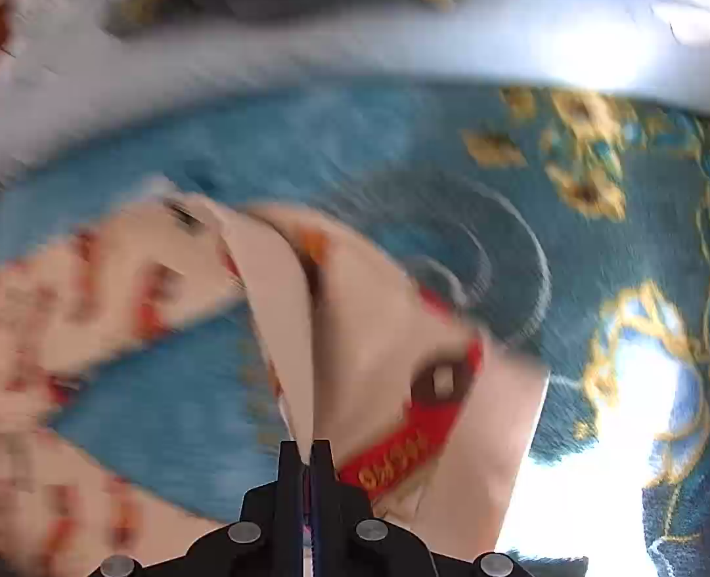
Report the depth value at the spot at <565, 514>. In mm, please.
I'd say 130 mm.

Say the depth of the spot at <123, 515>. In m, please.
It's 0.177 m away.

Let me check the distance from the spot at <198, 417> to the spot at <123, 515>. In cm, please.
They're about 8.2 cm apart.

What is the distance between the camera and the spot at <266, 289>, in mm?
154 mm or so.

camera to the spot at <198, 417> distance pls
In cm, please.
The camera is 18.8 cm from the spot at <198, 417>.

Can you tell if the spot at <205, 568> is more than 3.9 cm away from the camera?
Yes

